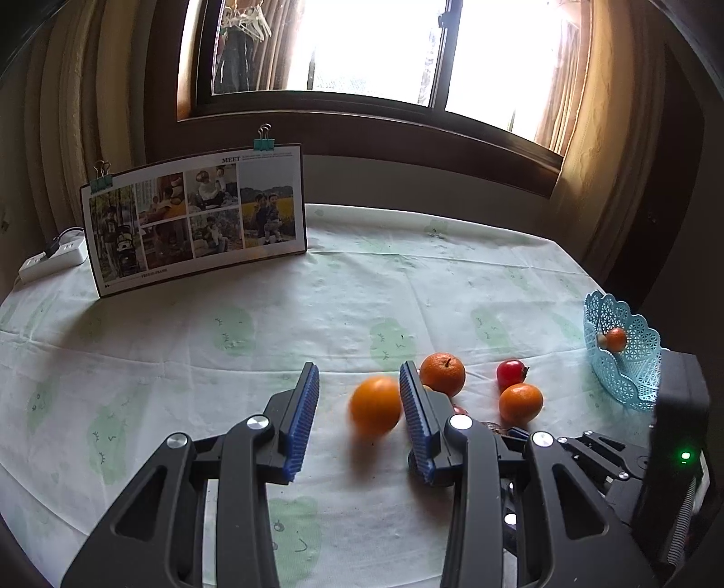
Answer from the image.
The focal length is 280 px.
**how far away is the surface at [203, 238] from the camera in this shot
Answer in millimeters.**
About 291 mm

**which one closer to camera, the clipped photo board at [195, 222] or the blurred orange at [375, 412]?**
The blurred orange

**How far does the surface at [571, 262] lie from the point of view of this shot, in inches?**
About 19.6 in

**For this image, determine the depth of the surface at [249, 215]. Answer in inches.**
About 12.2 in

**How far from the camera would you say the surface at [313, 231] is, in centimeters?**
About 40.6 cm

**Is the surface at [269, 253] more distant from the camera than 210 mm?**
Yes

